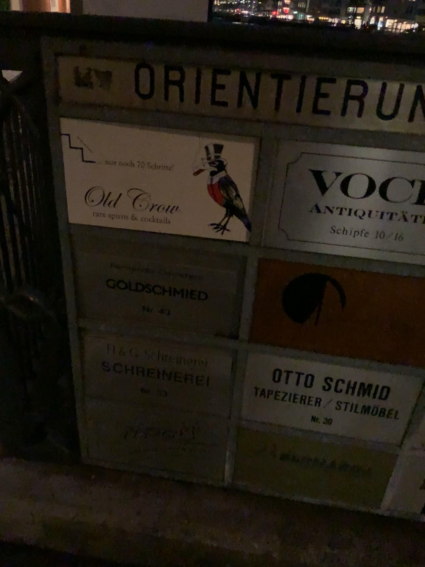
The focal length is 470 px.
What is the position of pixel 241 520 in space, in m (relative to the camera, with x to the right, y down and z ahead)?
(0.07, 0.57, 1.10)

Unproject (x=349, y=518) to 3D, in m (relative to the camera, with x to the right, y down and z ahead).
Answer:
(0.33, 0.57, 1.11)

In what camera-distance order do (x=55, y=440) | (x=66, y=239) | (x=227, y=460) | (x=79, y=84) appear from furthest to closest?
(x=55, y=440)
(x=227, y=460)
(x=66, y=239)
(x=79, y=84)

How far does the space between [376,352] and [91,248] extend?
559mm

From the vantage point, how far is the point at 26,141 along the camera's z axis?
54.2 inches

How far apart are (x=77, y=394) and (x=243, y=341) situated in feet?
1.35

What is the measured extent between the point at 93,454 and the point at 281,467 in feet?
1.46

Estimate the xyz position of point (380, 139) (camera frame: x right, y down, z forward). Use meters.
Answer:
(0.25, -0.20, 0.69)

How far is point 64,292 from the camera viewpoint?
0.93 m

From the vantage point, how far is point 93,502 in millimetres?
1116

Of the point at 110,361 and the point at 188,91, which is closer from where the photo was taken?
the point at 188,91

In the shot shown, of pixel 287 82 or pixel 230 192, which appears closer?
pixel 287 82

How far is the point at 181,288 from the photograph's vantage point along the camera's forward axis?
34.8 inches

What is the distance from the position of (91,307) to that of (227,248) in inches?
12.3

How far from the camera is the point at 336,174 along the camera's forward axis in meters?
0.73

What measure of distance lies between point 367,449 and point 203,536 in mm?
425

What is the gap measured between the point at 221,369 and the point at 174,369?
0.32 feet

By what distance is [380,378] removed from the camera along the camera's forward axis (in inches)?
35.2

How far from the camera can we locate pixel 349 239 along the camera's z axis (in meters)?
0.77

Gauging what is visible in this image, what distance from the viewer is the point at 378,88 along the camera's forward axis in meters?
0.66

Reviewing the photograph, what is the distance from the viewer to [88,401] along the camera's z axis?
105 centimetres

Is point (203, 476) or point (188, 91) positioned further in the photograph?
point (203, 476)

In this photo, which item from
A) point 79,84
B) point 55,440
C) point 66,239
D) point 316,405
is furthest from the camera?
point 55,440
